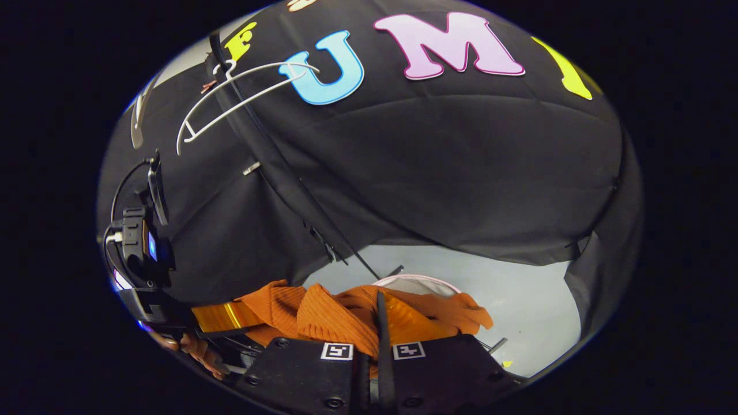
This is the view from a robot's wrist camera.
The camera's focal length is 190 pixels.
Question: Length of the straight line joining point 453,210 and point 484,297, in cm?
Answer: 52.2 centimeters

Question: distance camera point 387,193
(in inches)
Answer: 30.7 inches

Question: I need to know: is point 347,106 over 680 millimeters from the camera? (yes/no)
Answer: no

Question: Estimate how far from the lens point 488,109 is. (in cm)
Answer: 34.8 centimeters

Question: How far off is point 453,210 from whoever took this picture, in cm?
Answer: 69.8 centimeters

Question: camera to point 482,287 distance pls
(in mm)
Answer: 716 millimeters

